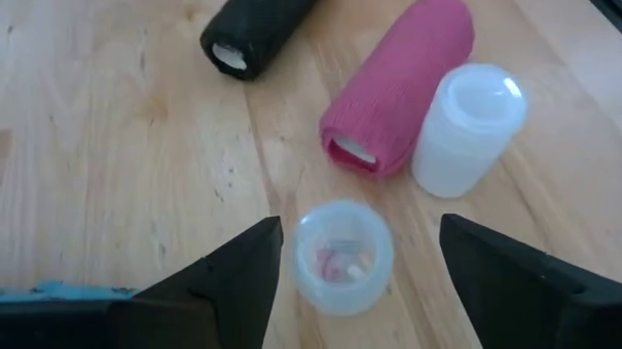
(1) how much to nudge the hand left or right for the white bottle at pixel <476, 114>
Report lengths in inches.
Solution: 1.6 right
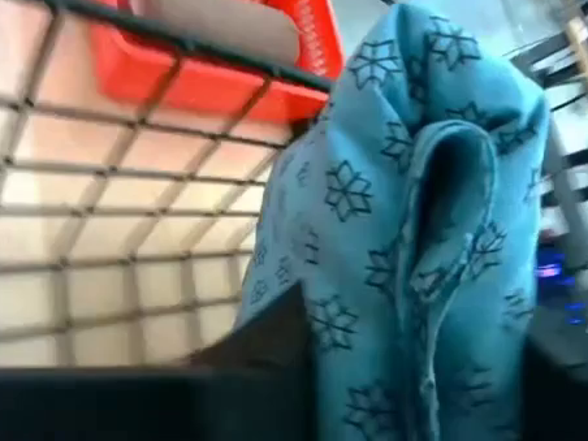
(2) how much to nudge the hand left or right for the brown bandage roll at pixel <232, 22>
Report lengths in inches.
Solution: 3.2 left
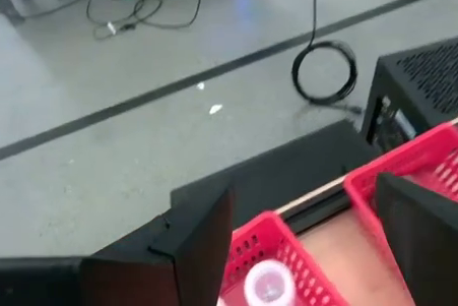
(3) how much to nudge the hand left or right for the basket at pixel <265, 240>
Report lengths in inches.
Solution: 0.7 left
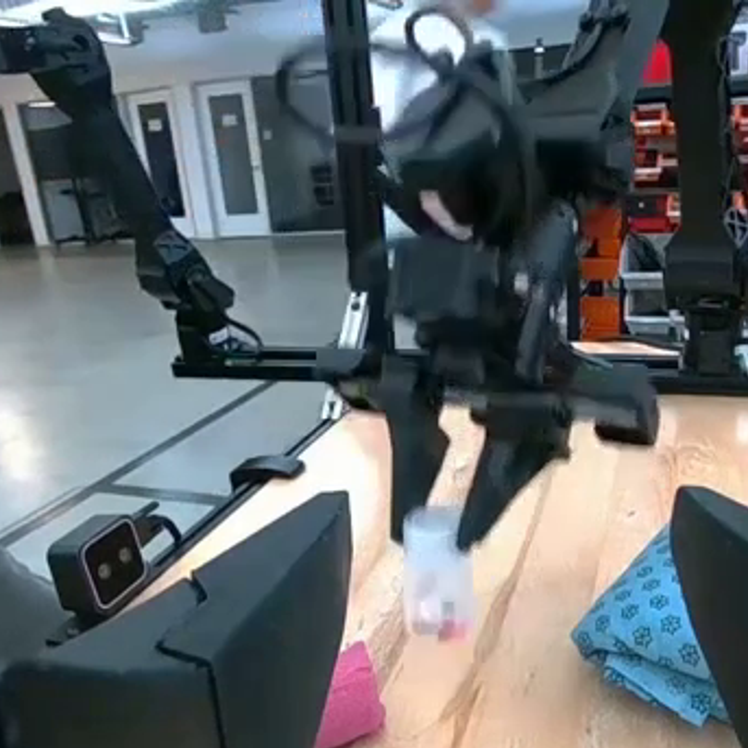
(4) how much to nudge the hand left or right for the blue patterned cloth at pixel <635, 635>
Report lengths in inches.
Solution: 3.1 right
